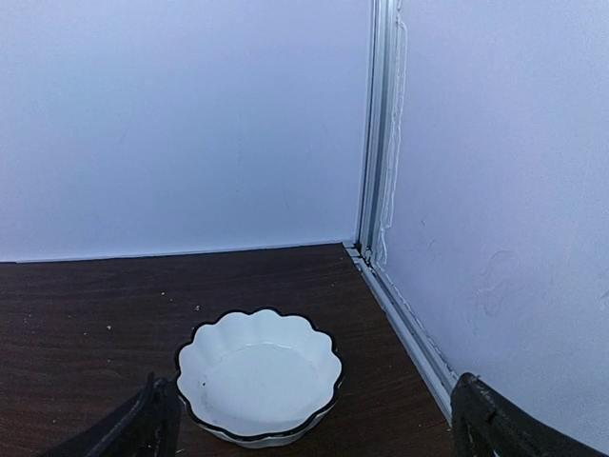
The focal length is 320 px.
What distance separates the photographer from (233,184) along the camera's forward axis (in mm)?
476

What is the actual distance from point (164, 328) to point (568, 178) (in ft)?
1.364

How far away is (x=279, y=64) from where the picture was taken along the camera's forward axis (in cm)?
42.0

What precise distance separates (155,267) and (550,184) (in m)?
0.489

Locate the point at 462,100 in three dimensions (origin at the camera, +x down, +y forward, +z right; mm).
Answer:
(-137, 306, 167)

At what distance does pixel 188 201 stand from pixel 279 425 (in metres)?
0.353

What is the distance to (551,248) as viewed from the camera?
0.210 meters

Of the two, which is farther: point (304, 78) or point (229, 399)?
point (304, 78)

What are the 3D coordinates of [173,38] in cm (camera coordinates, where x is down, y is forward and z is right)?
(-26.1, 37.0, -18.9)

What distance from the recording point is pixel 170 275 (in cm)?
42.3

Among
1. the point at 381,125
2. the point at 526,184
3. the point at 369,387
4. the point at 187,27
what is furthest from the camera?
the point at 381,125

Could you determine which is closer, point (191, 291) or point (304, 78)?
point (191, 291)

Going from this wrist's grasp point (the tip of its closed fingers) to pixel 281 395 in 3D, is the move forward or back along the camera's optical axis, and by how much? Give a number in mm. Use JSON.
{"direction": "forward", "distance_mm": 161}

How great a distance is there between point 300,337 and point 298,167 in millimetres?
276

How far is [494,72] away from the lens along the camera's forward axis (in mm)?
252

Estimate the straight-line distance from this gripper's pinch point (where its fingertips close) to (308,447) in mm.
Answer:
174

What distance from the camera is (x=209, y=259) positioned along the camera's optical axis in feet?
1.537

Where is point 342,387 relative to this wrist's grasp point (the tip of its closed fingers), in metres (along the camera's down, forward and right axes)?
(0.095, 0.183, 0.029)

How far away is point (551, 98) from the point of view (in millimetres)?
193

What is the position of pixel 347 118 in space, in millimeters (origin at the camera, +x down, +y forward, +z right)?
(-165, 474, 59)

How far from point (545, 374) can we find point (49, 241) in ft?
2.289

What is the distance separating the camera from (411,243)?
0.444 m

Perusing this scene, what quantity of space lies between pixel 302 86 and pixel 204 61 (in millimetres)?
146

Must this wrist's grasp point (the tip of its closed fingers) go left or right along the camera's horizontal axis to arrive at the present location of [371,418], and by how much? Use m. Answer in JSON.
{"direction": "right", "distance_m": 0.052}

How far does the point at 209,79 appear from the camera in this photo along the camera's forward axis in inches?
16.03

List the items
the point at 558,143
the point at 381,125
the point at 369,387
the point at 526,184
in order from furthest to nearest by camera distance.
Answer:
1. the point at 381,125
2. the point at 369,387
3. the point at 526,184
4. the point at 558,143

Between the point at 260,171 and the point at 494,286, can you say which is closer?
the point at 494,286
